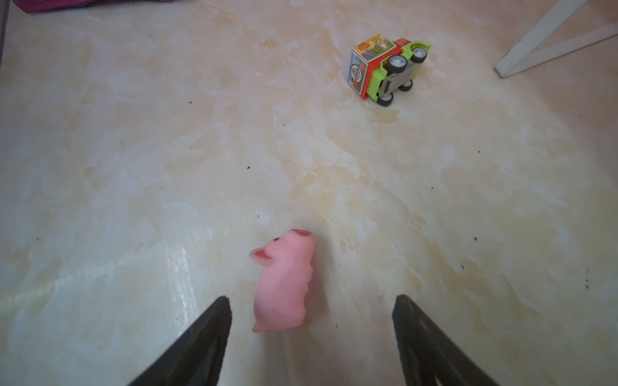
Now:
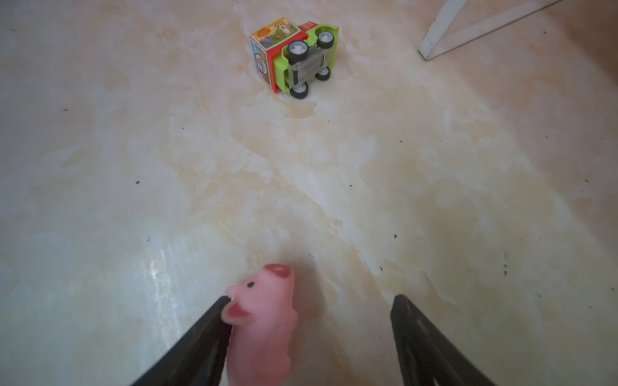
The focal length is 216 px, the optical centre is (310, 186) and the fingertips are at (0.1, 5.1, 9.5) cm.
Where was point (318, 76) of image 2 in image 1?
[401, 87]
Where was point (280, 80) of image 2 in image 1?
[372, 89]
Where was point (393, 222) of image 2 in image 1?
[473, 225]
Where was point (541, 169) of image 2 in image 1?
out of view
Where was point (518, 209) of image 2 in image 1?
[600, 227]
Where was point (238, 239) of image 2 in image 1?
[332, 225]
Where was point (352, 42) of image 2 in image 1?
[430, 58]
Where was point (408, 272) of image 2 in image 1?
[489, 273]
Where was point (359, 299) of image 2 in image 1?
[442, 292]
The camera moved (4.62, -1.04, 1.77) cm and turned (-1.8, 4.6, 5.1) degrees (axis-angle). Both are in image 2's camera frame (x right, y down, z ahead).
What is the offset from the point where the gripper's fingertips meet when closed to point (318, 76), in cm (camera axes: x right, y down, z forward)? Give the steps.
In image 1: (401, 87)
Lens distortion: small
Without the rotation = (401, 87) rotated by (1.8, -4.6, -5.1) degrees = (373, 75)
Parallax in x = 373 - 318 = 55 px
Pixels from centre = 373 - 310 = 63 px
Depth = (focal length * move right - pixels from centre * move ahead) / parallax = (216 * 4.62 - 63 * 1.77) / 55 = (997.92 - 111.51) / 55 = 886.41 / 55 = 16.1 cm
Right of the camera ~ 0.6 cm
Down from the camera ~ -7.6 cm
From the fingertips = (right, down, depth) - fingertips = (0.6, -7.6, 16.1) - (0.1, 5.1, 9.5) = (0.5, -12.7, 6.6) cm
Between the fingers? no
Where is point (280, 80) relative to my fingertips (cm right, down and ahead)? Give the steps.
In image 1: (372, 89)
Lens distortion: small
Without the rotation = (372, 89) rotated by (1.8, -4.6, -5.1) degrees = (345, 78)
Parallax in x = 345 - 280 = 65 px
Pixels from centre = 345 - 310 = 35 px
Depth = (focal length * move right - pixels from centre * move ahead) / parallax = (216 * 4.62 - 35 * 1.77) / 65 = (997.92 - 61.95) / 65 = 935.97 / 65 = 14.4 cm
Right of the camera ~ -2.0 cm
Down from the camera ~ -6.5 cm
From the fingertips = (right, down, depth) - fingertips = (-2.0, -6.5, 14.4) - (0.1, 5.1, 9.5) = (-2.1, -11.6, 4.9) cm
Between the fingers? no
